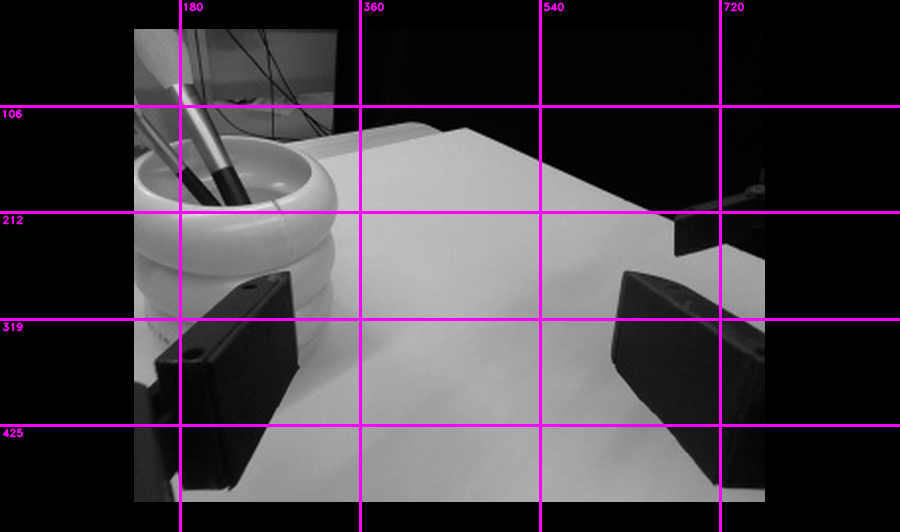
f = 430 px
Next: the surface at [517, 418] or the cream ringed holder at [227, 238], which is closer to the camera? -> It's the cream ringed holder at [227, 238].
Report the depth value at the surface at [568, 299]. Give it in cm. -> Depth: 34 cm.
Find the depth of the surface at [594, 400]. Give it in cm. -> It's 26 cm away.
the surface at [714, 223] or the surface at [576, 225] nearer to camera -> That would be the surface at [714, 223].
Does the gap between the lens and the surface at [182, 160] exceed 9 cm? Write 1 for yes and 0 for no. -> 1
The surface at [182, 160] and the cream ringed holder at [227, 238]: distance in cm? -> About 8 cm apart.
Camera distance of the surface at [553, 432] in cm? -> 24 cm or so.
